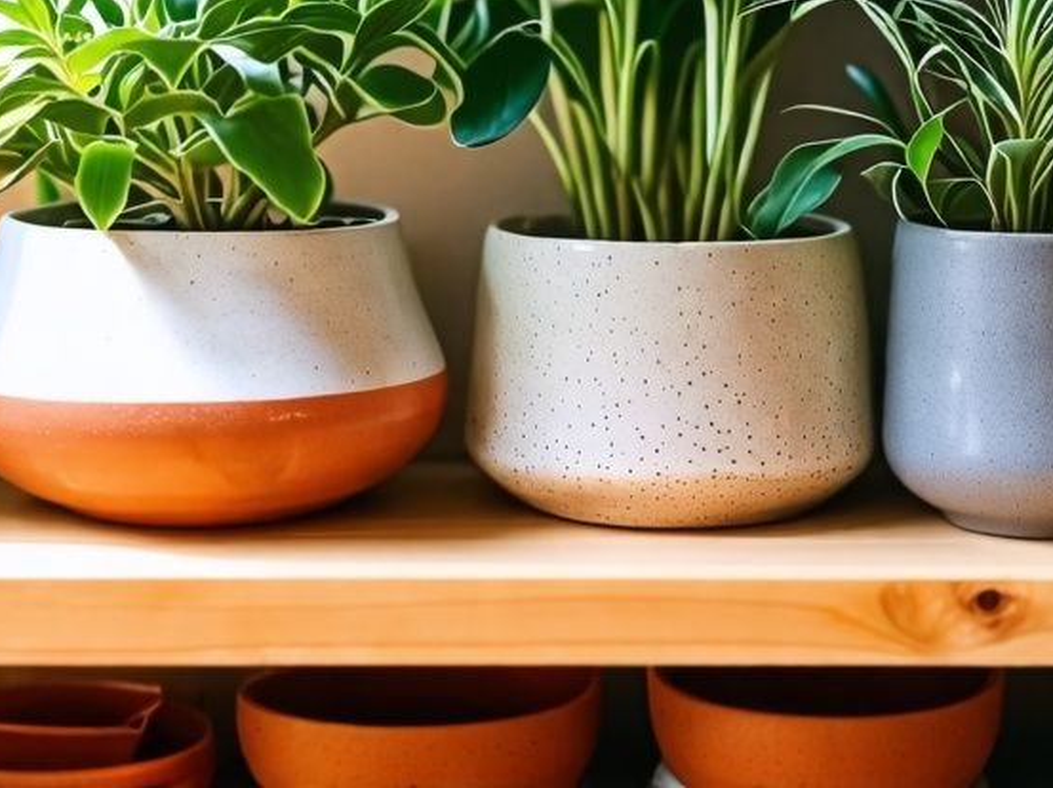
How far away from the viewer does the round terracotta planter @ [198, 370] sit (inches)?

41.9 in, roughly.

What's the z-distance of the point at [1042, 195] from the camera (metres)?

Around 1.090 m.

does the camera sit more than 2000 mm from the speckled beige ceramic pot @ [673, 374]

No

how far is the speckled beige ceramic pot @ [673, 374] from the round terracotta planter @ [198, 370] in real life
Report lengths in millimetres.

About 195 mm.

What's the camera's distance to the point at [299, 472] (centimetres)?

It's roughly 107.3 cm from the lens.

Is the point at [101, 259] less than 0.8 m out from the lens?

No

